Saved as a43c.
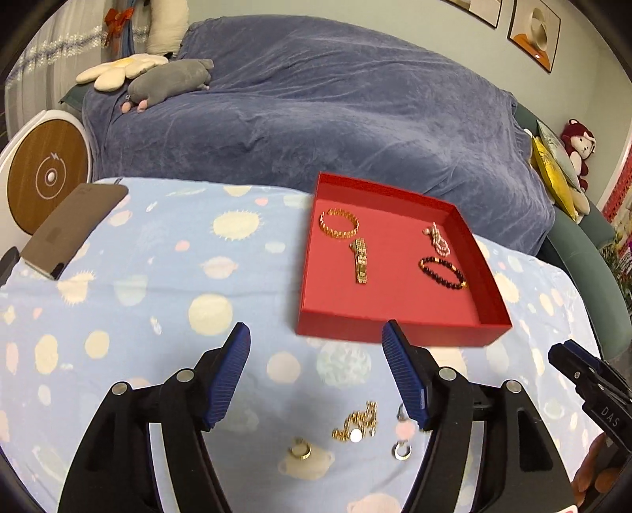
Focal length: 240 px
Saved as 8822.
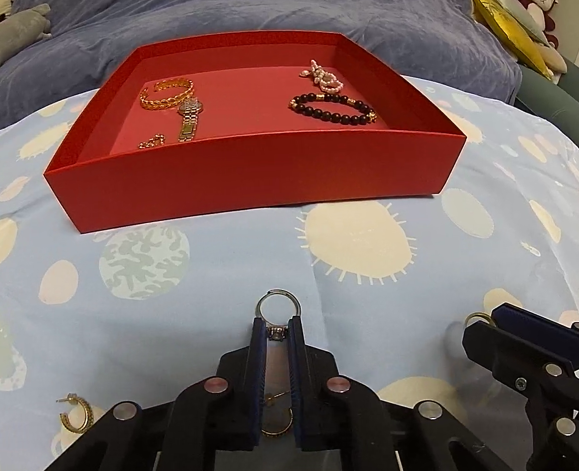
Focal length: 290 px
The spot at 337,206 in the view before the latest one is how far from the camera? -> approximately 378 mm
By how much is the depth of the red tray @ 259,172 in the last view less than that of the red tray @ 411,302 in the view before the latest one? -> 128 mm
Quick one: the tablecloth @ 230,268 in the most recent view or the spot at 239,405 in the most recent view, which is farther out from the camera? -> the tablecloth @ 230,268 in the most recent view
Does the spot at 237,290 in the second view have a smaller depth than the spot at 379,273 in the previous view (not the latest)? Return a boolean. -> true
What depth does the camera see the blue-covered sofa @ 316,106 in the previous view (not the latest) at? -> approximately 806 mm
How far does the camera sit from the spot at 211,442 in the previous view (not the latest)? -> approximately 144 mm
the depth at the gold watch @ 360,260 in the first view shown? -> approximately 301 mm
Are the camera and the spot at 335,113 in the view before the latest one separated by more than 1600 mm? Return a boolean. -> false
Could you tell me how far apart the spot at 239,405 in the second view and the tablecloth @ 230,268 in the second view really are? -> approximately 81 mm
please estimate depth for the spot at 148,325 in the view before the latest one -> approximately 196 mm
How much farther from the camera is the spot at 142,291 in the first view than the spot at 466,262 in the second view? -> 55 mm
